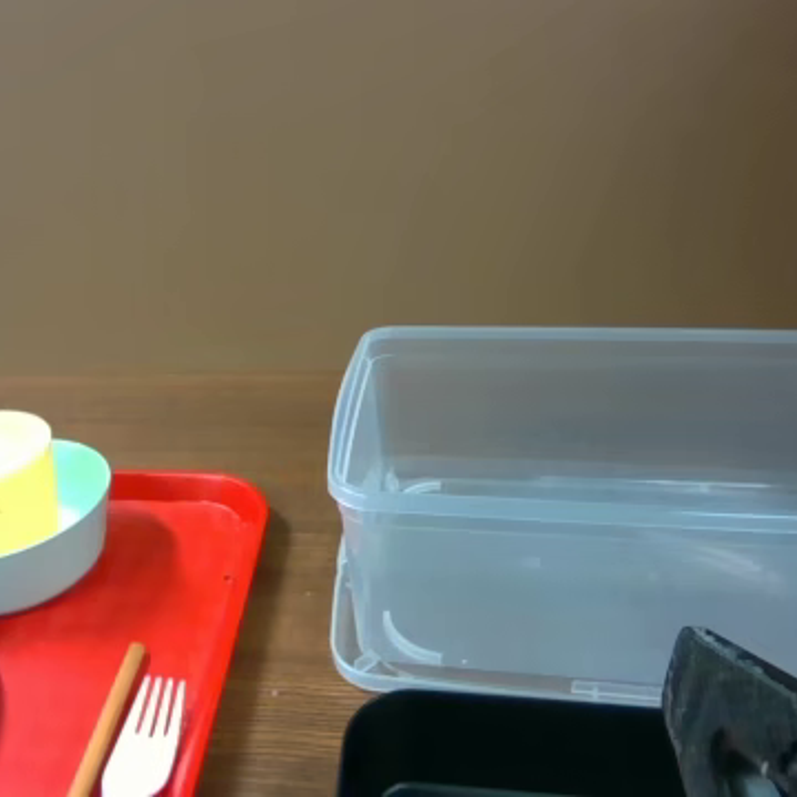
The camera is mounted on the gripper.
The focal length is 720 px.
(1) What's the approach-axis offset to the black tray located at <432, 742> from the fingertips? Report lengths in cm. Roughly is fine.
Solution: That'd be 12 cm.
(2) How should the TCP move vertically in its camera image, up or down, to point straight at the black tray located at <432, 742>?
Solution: Head down to aim at the black tray located at <432, 742>.
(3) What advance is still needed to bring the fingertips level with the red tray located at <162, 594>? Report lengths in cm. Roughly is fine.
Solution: Approx. 23 cm.
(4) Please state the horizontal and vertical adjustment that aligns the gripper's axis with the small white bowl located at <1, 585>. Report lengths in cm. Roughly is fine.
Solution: To line the gripper up with the small white bowl located at <1, 585> in its own frame, it should move 16 cm left and 16 cm down.
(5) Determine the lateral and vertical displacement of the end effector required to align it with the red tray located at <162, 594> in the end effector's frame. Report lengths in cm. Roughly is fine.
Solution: The sideways and vertical offset from the gripper's axis to the red tray located at <162, 594> is 9 cm left and 18 cm down.
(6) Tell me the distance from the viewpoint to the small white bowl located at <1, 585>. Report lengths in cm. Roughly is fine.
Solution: I'd estimate 35 cm.
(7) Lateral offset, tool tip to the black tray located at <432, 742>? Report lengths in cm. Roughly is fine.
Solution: My estimate is 4 cm right.
